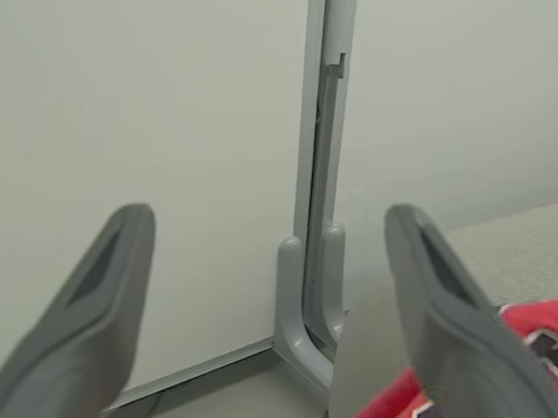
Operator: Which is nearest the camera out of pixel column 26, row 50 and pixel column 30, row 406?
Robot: pixel column 30, row 406
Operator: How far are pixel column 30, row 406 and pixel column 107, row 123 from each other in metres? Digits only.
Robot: 0.622
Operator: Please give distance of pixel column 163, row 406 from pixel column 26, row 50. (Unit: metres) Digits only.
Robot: 0.545
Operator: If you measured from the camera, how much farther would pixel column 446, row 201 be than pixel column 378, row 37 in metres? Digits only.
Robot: 0.217
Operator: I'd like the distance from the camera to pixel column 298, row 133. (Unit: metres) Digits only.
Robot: 0.812
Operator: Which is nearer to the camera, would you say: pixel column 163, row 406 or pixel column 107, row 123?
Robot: pixel column 107, row 123
